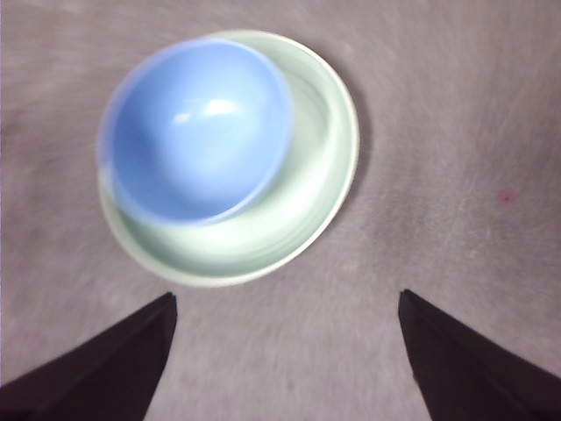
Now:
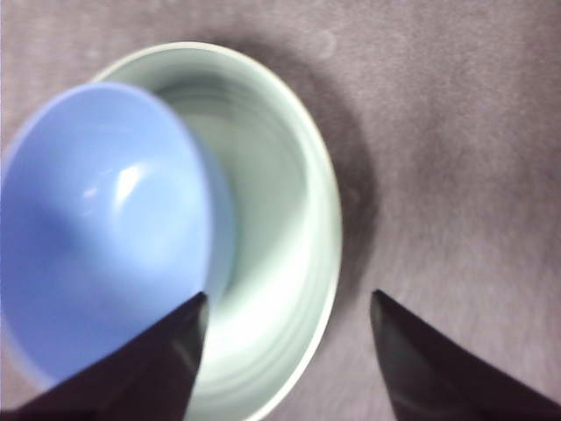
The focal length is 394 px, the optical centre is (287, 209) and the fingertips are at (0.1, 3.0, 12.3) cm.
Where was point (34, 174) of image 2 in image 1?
[155, 89]
